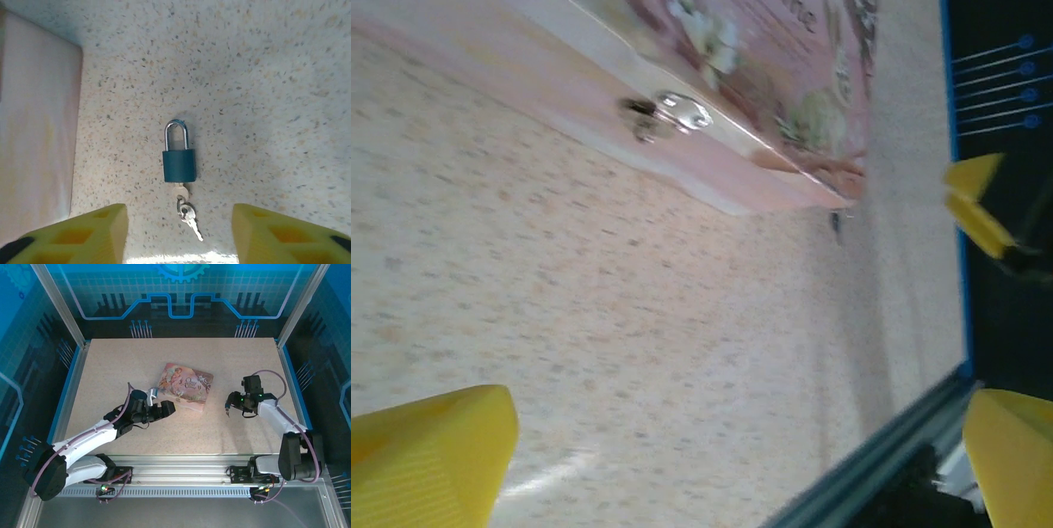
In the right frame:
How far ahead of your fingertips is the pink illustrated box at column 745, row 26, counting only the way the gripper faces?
Approx. 13 cm.

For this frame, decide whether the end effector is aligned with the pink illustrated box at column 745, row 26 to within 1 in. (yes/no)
No.

